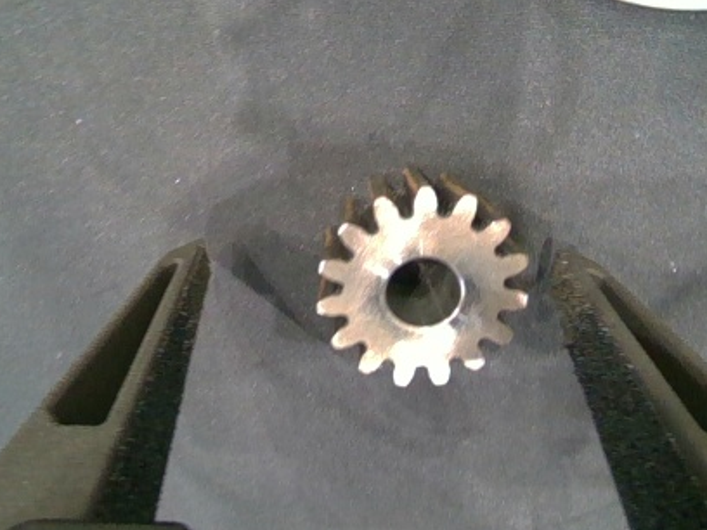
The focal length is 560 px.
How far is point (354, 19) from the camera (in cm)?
11.6
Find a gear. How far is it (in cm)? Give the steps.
Position in the image: (427, 300)
Endpoints: (362, 372), (477, 199)
Apparent size = √((477 − 362)² + (372 − 199)²) = 208 px
Actual size ≈ 4.0 cm
Depth = focal length × actual size / apparent size = 560 × 4.0 / 208 = 10.8 cm
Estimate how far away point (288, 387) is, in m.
0.147
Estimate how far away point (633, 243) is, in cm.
13.2
